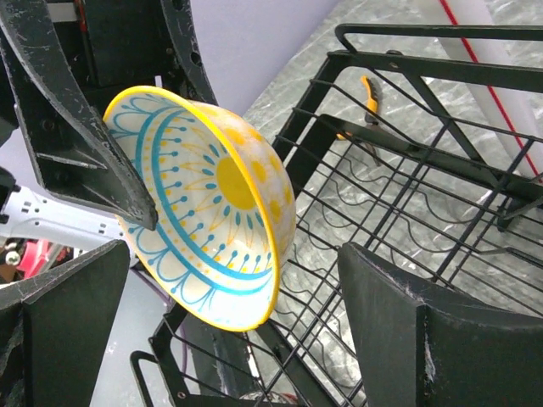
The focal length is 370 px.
Before grasping the dish rack at 444,208, does the gripper need to go left?

No.

Before grasping the bowl at 212,253, does the gripper need to go left?

Yes.

Before grasping the white pipe at 504,105, does the gripper need to go left?

No.

What distance along the pointing axis separates the jaws from the bowl at 212,253?

3.2 cm.

